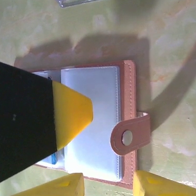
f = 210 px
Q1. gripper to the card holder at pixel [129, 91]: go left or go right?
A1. Right

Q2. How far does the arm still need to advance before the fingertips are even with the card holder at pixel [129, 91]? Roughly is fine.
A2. About 8 cm

